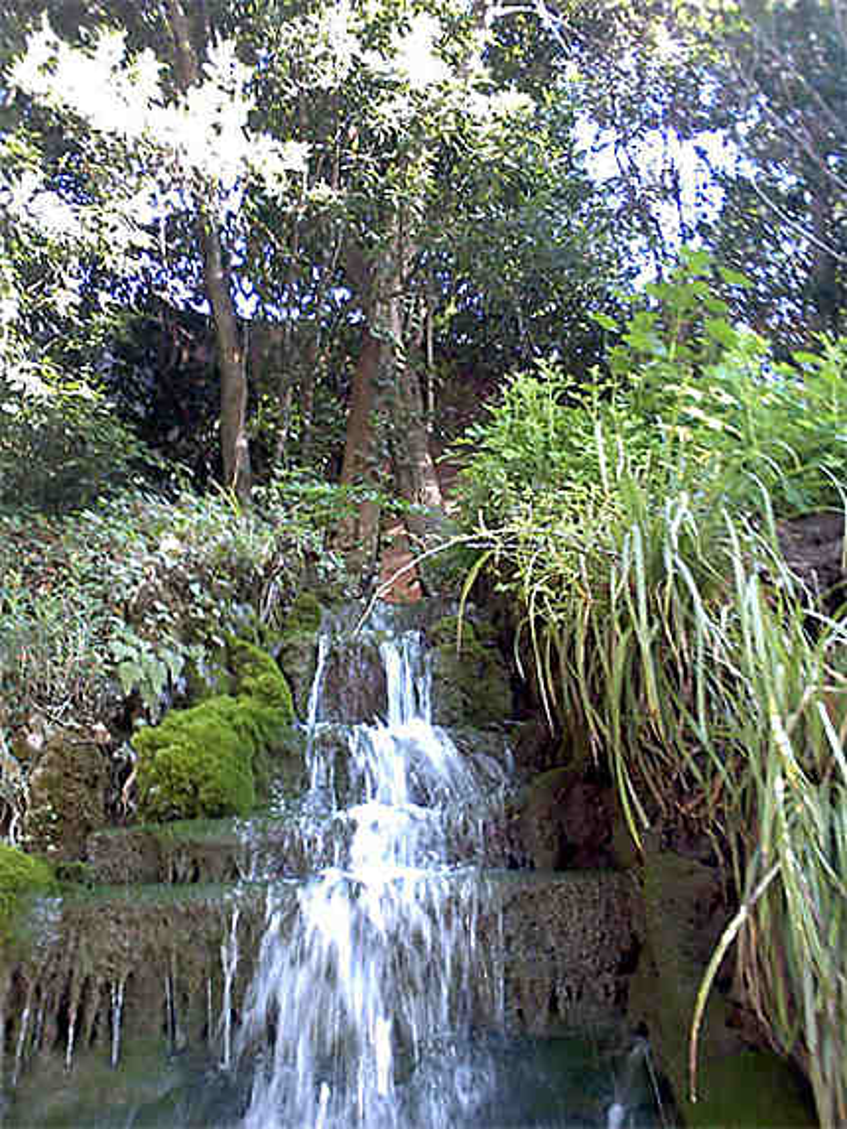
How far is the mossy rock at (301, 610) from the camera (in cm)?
534.0
